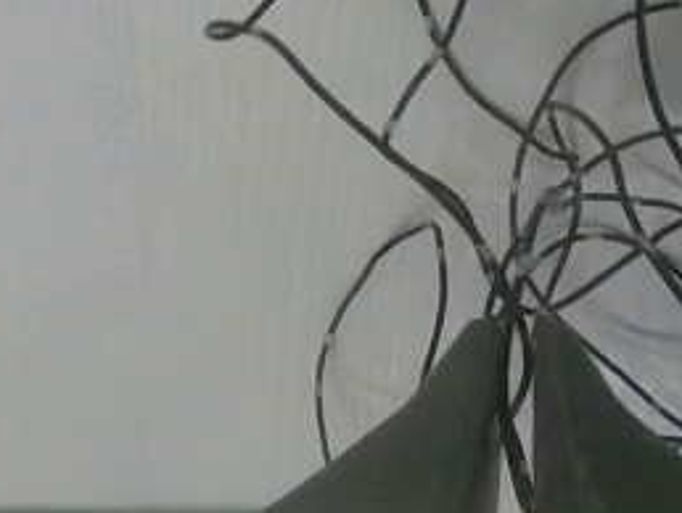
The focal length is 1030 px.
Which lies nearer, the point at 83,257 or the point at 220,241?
the point at 220,241

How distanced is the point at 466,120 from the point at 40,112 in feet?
0.341

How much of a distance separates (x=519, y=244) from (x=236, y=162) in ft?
0.213

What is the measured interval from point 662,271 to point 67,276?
0.149 meters

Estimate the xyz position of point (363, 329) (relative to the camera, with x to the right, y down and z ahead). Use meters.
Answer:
(0.006, 0.016, 0.233)

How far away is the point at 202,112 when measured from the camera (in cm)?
22.6

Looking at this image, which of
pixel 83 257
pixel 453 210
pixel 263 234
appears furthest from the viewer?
pixel 83 257

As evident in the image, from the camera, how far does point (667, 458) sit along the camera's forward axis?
0.090m

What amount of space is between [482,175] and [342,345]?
0.190ft

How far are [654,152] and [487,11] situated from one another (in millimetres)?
40

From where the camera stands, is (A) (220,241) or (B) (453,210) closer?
(B) (453,210)

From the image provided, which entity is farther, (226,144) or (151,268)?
(151,268)

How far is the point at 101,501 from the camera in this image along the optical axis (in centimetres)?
30.3

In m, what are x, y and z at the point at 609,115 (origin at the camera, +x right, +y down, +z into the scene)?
(0.050, -0.026, 0.184)

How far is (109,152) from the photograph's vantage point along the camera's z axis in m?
0.243

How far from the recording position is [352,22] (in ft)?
0.655

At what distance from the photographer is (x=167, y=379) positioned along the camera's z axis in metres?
0.269

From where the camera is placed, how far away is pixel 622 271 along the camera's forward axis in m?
0.197

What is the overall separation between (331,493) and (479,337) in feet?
0.171

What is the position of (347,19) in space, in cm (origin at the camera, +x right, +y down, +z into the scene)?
(0.2, -4.6, 20.0)

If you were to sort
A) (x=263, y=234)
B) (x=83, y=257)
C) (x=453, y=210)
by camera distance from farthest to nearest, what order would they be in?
(x=83, y=257), (x=263, y=234), (x=453, y=210)

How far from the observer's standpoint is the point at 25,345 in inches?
11.25

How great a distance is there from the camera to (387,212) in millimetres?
216
